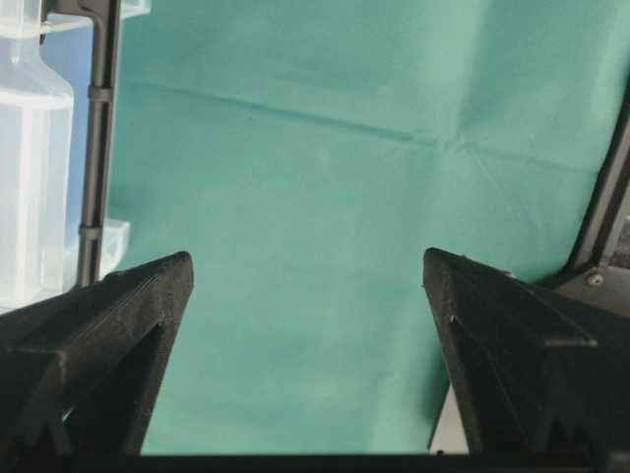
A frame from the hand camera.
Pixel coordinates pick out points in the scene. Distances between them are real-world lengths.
[request] How far is the spot at x=68, y=355 from the spot at x=396, y=249?
[reply] 12.0 in
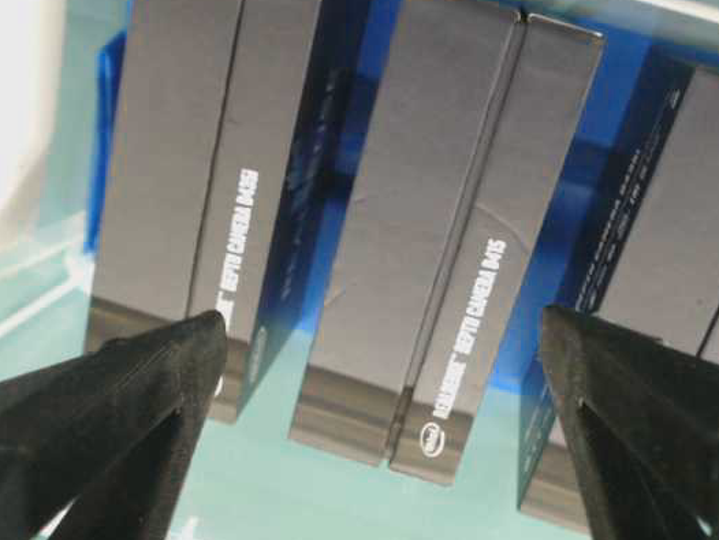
[request] How far is the spot at x=67, y=410 from the spot at x=566, y=406?
[reply] 3.1 in
